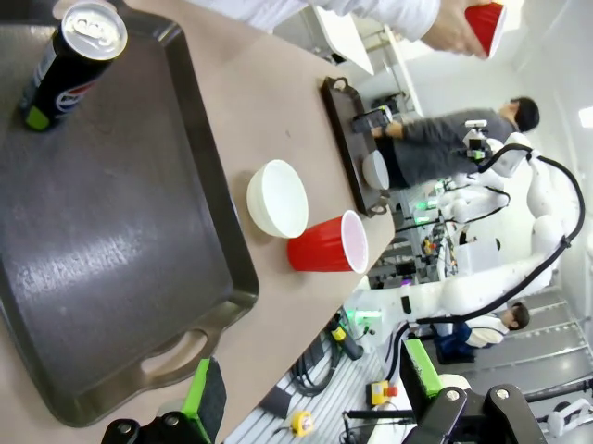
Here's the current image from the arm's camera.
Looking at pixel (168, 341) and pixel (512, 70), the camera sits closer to pixel (168, 341).
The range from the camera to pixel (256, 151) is 0.51 m.
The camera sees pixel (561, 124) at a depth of 2.87 m.
